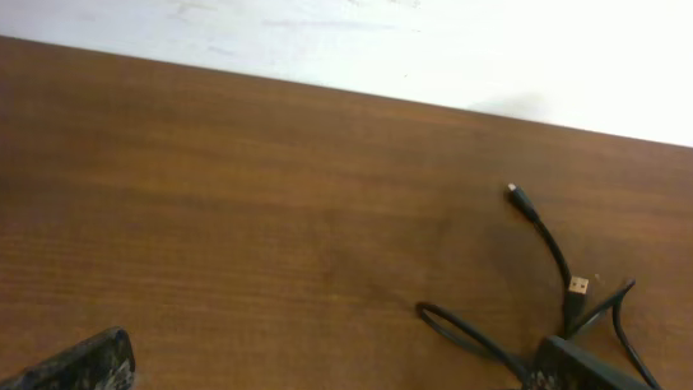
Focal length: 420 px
How much distance lies between the surface at x=378, y=10 and the surface at x=331, y=233, point to point? (Unit: millimetres) Roughly is fine.

206 millimeters

Between the surface at x=401, y=36 and the surface at x=666, y=302, how far is it? (Unit: millimetres) Roughly is fine.

384 millimeters

Roughly how far is the surface at x=149, y=64 from the surface at x=217, y=78 in the actual scene? (Unit: millimetres) Roughly is fine.

68 millimeters

From this vantage point, how far off is the surface at x=445, y=70? (Unit: millimetres) Roughly is fine.

441 millimeters

